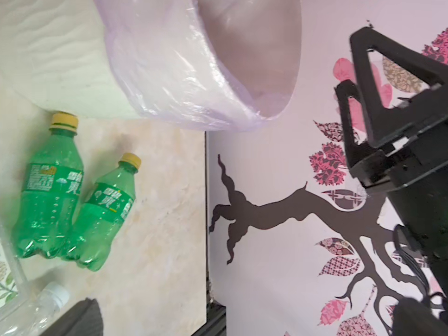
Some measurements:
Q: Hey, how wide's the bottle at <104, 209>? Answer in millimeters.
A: Around 56 millimeters.
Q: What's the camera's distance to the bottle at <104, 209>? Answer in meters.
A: Around 0.422 meters.
